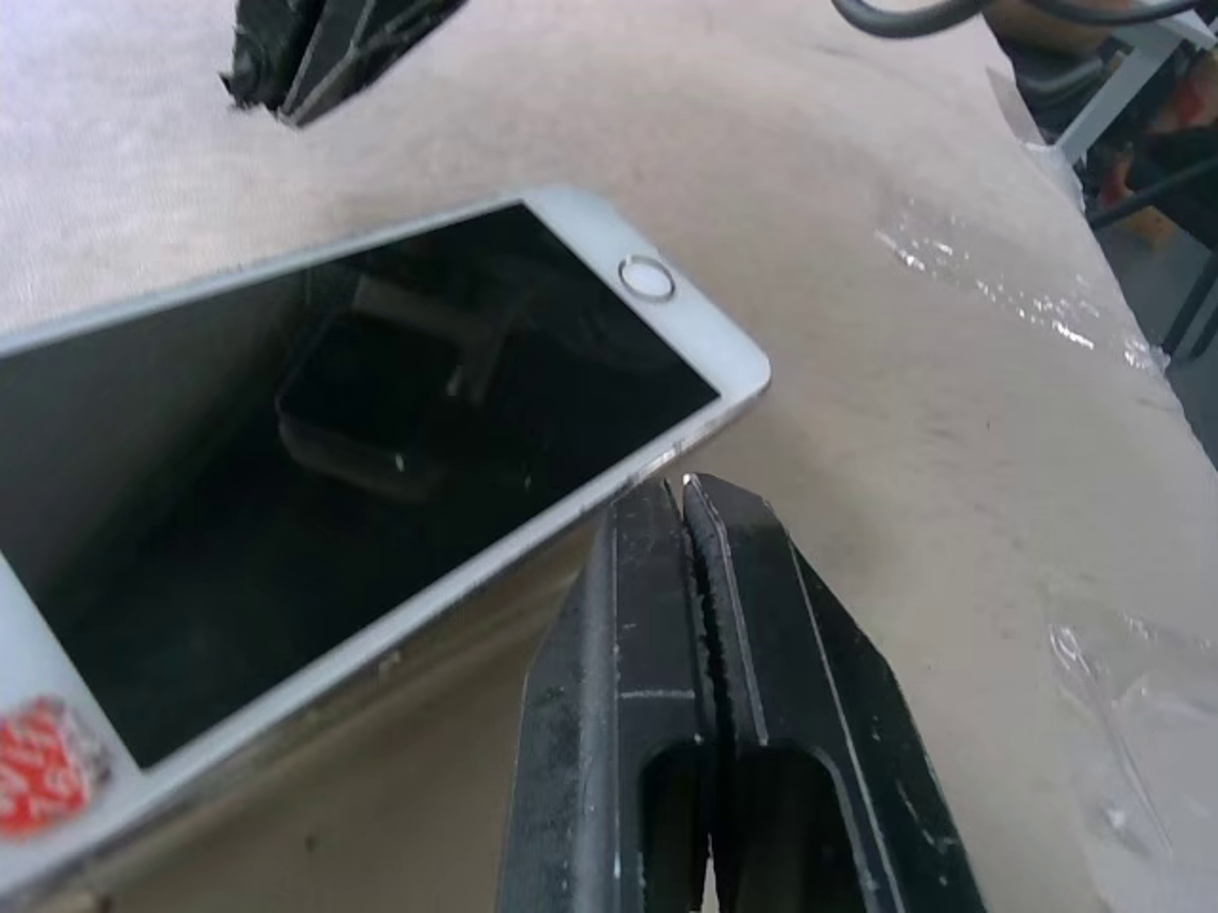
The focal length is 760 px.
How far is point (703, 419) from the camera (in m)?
0.116
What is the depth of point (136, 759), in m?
0.067
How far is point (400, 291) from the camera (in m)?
0.114
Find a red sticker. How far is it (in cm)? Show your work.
Pixel: (44, 761)
Edge pixels: (55, 700), (55, 826)
Size in pixels = 826 - 700 = 126 px
True size ≈ 1.1 cm
Distance = focal length × true size / size in pixels = 760 × 1.1 / 126 = 6.6 cm
